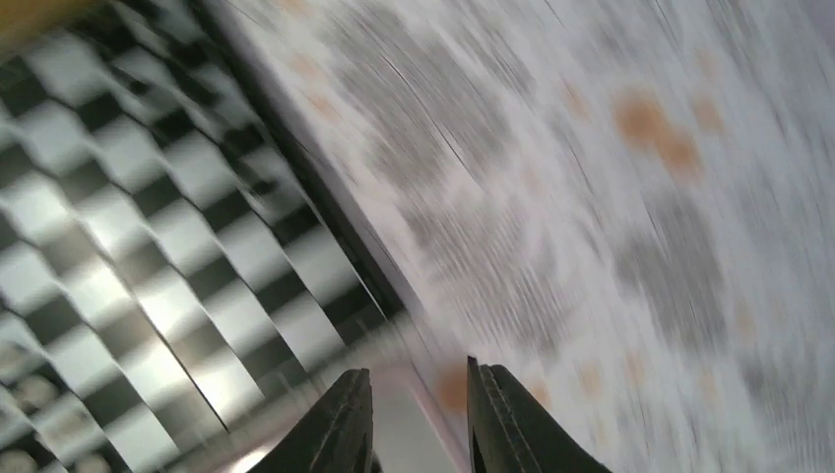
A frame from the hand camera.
Prompt: Suppose you drive the end effector forward by 31 centimetres. Would you still come up short of the patterned cloth located at (578, 148)? True or false?
Response: False

Prompt: How far do I need to slide sideways to line up with the patterned cloth located at (578, 148)?
Response: Right: 10.8 centimetres

